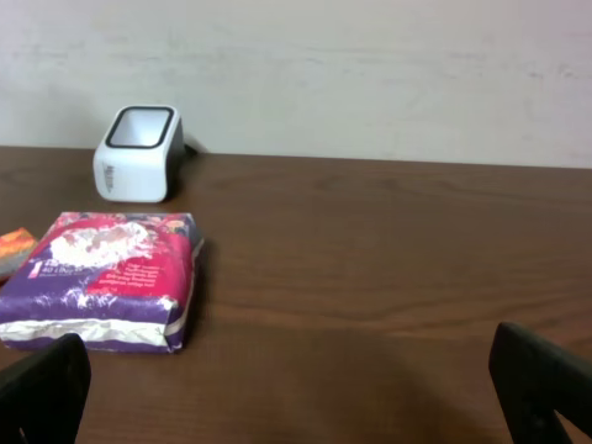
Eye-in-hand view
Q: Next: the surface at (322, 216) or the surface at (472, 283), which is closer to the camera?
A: the surface at (472, 283)
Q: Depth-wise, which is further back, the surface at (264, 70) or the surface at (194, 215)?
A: the surface at (264, 70)
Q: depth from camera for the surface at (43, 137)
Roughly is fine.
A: approx. 60 cm
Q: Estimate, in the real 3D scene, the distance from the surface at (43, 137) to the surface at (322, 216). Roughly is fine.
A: approx. 46 cm
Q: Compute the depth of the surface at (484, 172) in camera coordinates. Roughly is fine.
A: approx. 55 cm
